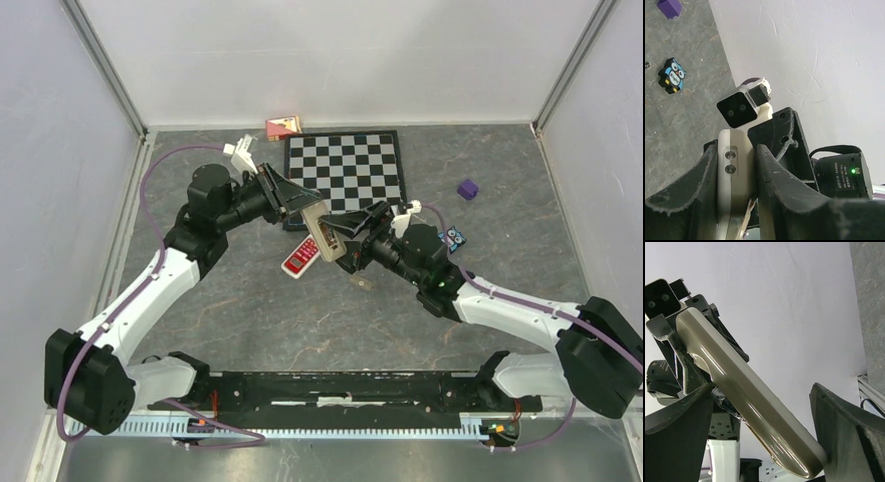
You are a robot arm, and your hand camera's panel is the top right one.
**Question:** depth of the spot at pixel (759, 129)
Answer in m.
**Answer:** 0.270 meters

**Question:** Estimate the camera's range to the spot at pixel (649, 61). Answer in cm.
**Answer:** 46.0 centimeters

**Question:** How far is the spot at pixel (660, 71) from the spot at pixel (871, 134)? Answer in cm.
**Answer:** 62.5 centimeters

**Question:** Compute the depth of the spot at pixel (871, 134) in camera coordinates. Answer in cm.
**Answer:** 77.4 centimeters

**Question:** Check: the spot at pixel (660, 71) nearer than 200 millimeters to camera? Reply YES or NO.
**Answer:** NO

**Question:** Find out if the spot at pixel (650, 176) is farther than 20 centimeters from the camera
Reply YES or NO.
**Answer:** YES

